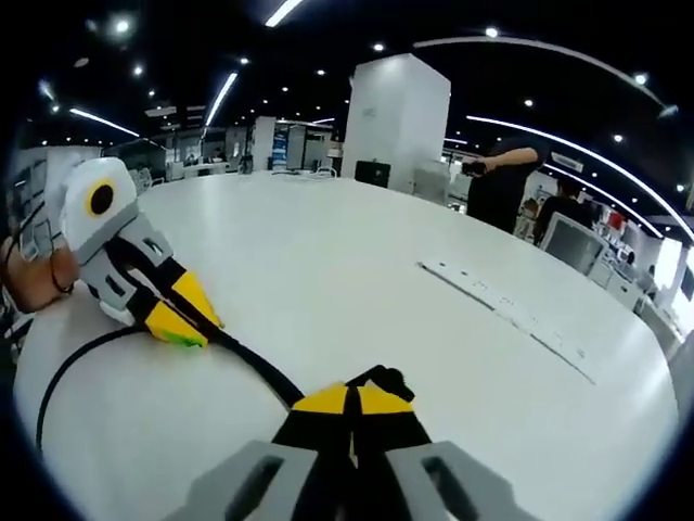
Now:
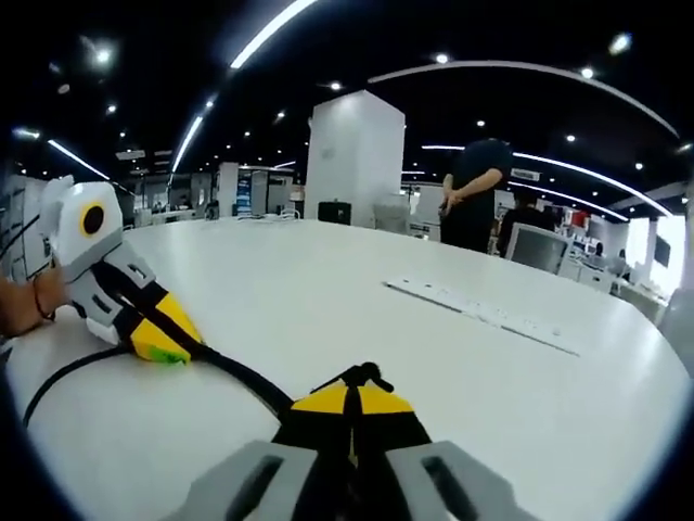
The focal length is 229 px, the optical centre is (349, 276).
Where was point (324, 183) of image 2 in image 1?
[364, 143]
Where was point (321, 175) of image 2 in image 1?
[361, 134]
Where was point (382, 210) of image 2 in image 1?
[421, 175]
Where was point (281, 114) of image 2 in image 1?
[321, 71]
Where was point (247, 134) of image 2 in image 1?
[285, 89]
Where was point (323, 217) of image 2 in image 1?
[360, 177]
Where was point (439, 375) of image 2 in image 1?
[458, 384]
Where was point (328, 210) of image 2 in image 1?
[365, 169]
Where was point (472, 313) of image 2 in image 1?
[505, 314]
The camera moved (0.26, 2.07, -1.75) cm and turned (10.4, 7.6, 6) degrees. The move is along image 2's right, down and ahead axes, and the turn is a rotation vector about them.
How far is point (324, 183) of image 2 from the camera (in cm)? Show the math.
Same point in image 1: (364, 143)
Lens distortion: too large to triangulate
Depth by eye: about 293.6 cm
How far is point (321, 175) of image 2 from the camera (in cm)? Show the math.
Same point in image 1: (361, 134)
Lens distortion: too large to triangulate
Depth by eye: about 295.1 cm
